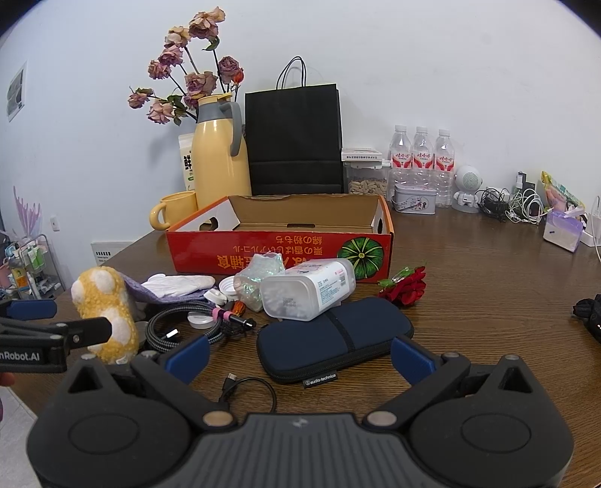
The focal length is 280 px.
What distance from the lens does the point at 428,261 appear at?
1.347 ft

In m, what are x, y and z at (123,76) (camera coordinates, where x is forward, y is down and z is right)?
(0.722, -0.762, -0.698)

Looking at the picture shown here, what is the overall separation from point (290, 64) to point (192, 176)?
0.433m

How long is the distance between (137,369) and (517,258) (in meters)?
0.562

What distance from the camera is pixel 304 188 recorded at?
2.302 ft

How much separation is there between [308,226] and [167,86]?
2.458 feet

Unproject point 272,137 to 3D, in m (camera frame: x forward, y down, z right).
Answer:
(0.666, -0.348, -0.075)

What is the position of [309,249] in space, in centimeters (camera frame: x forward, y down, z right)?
(35.0, -2.7, 1.0)

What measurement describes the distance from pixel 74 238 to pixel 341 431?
166.8cm

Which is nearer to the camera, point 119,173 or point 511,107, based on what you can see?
point 511,107

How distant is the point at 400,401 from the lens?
62 mm

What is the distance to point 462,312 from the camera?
0.290m

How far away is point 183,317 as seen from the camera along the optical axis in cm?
31.0

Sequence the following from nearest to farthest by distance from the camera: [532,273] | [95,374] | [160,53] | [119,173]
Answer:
[95,374], [532,273], [160,53], [119,173]

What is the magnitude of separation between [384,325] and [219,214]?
41.1cm

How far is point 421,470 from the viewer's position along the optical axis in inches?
1.51

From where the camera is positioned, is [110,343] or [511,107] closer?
[110,343]

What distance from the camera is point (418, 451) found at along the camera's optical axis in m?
0.043

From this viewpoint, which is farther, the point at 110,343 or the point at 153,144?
the point at 153,144

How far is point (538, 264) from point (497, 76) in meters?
0.595

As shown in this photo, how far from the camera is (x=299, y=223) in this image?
57.4 cm

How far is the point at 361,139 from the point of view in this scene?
0.718 metres

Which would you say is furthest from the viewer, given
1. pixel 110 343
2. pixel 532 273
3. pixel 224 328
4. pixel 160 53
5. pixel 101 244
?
pixel 101 244
